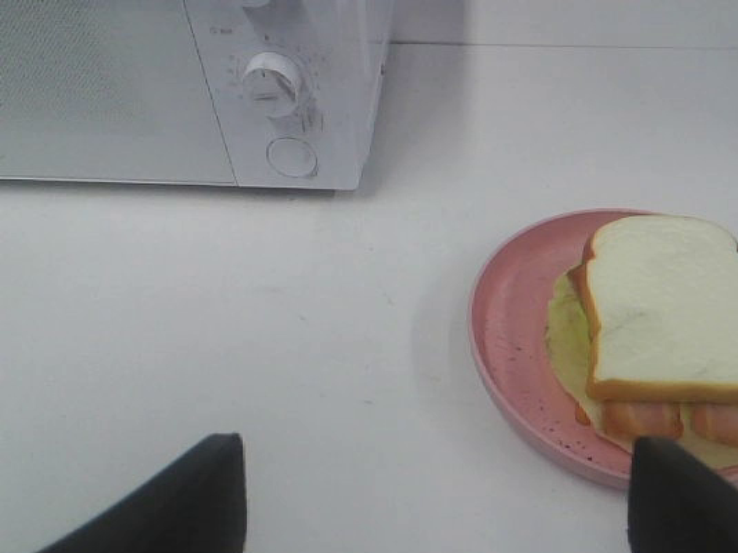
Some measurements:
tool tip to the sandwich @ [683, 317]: 31 centimetres
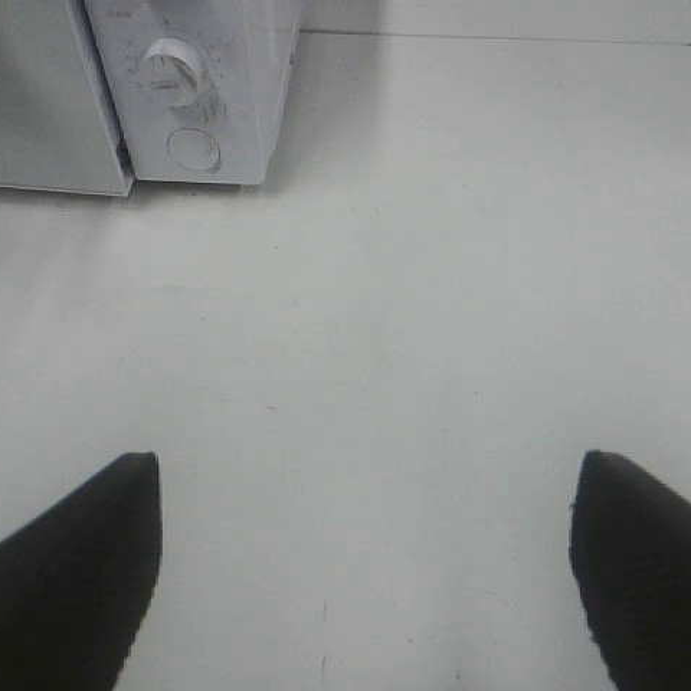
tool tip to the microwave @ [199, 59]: 39 centimetres
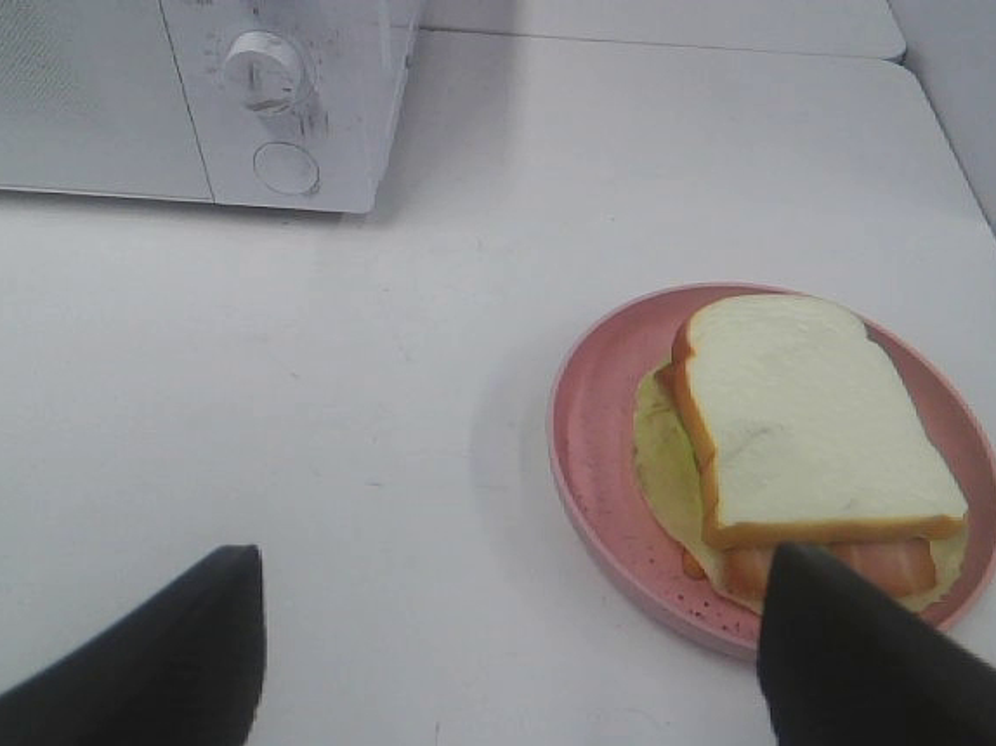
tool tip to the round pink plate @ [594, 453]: 31 centimetres
